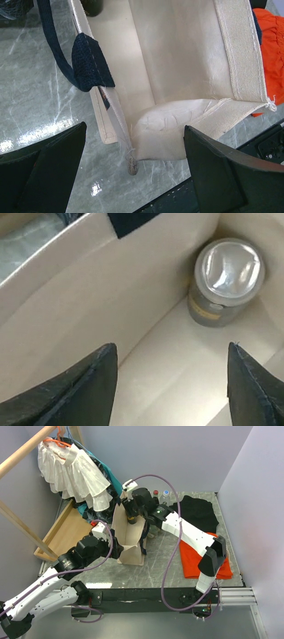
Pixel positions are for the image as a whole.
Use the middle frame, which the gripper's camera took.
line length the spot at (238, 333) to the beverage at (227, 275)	15.1cm
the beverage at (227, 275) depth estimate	27.4cm
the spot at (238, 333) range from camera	40.9cm
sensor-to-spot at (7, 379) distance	22.6cm
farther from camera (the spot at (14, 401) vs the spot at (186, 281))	the spot at (186, 281)
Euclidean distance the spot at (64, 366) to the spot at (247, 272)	16.0cm
